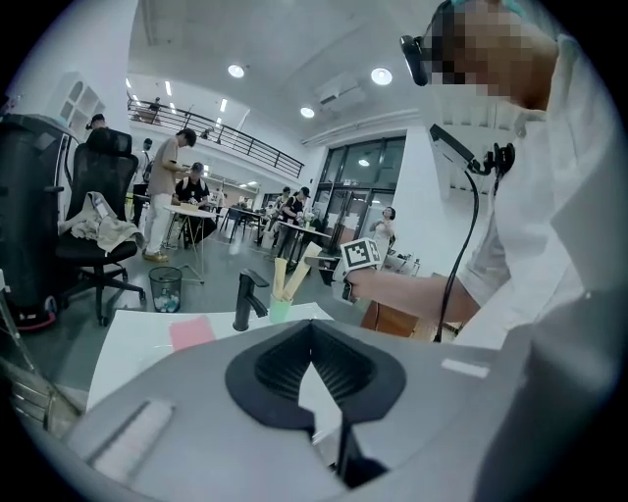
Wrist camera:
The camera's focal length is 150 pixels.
Prompt: Please identify which of the surface at (426, 176) and the pale green cup is nearest the camera.
Response: the pale green cup

Prompt: Any idea how far the surface at (380, 152) is from the surface at (260, 297) in meters?
Response: about 5.34 m

